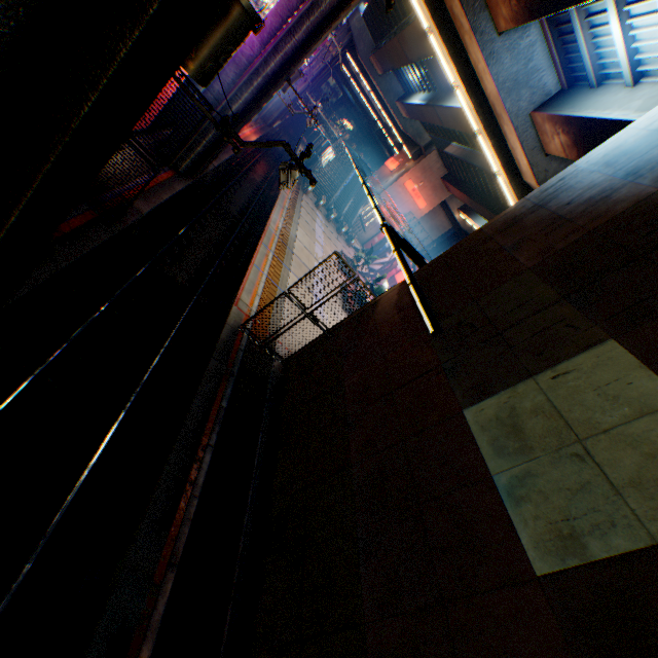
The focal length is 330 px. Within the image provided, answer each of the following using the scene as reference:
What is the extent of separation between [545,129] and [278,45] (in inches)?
458

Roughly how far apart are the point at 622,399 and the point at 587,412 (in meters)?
0.53

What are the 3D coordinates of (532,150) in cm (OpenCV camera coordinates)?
(929, -816, 1505)

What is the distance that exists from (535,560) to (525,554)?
5.2 inches

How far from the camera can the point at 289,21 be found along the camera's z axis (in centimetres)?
1285

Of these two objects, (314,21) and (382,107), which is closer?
(314,21)

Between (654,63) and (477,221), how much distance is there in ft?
112

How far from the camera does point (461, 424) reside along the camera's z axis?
22.7 feet

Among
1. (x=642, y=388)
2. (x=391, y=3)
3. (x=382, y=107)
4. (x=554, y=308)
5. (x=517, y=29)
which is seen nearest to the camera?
(x=642, y=388)

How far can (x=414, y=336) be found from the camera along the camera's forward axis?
9680 millimetres

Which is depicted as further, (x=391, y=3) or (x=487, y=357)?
(x=487, y=357)

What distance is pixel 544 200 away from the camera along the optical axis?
9781 millimetres

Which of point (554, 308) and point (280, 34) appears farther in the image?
point (280, 34)

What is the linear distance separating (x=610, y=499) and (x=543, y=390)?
202 cm

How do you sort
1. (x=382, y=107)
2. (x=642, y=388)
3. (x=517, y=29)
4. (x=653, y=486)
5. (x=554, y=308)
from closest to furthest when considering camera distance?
(x=653, y=486)
(x=642, y=388)
(x=554, y=308)
(x=517, y=29)
(x=382, y=107)

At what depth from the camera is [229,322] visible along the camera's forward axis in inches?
498

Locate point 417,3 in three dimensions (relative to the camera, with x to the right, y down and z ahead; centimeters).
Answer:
(369, -1349, 1364)

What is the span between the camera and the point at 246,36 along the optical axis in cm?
606

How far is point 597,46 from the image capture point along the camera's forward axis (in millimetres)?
11281

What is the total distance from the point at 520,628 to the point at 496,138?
60.6 feet

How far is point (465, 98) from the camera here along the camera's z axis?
604 inches

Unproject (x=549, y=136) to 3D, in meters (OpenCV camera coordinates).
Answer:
(9.39, -8.21, 14.02)

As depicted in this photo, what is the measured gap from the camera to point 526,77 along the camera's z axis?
44.3 feet
